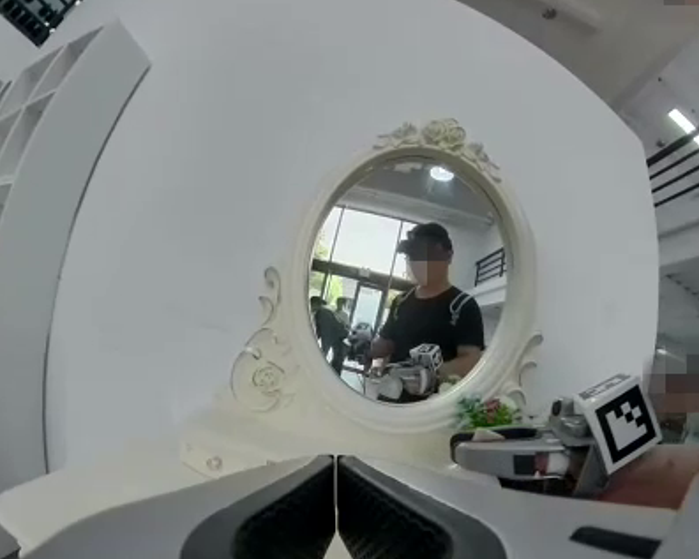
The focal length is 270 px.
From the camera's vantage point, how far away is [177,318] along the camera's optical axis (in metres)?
0.553

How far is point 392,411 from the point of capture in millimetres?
504

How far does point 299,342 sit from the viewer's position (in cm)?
51.8

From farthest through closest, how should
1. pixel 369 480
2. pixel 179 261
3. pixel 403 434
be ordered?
pixel 179 261
pixel 403 434
pixel 369 480

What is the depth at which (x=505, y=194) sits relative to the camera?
57.2 centimetres

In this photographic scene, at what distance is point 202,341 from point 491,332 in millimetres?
646

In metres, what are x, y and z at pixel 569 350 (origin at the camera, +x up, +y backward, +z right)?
(-0.153, -0.532, 0.541)

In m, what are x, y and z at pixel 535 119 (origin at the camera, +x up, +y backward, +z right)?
(0.492, -0.658, 0.540)

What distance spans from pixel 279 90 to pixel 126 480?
95.2 cm

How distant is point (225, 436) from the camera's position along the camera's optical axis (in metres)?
0.390

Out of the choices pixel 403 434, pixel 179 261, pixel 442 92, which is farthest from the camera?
pixel 442 92

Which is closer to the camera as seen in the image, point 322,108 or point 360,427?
point 360,427

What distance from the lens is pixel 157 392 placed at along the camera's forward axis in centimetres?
52.1

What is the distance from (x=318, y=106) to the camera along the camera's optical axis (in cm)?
65.0

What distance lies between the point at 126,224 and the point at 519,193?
1.040 m

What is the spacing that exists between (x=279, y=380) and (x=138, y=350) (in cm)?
39.4

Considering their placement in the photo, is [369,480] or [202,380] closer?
[369,480]

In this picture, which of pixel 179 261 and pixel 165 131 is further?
pixel 165 131

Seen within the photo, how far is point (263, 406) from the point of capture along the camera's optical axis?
49.7 centimetres

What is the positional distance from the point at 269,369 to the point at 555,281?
2.274 ft

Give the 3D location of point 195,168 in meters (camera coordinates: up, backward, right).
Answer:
(0.306, -0.637, -0.401)

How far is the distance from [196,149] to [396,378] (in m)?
0.781

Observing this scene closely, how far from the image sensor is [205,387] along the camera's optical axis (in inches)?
20.24
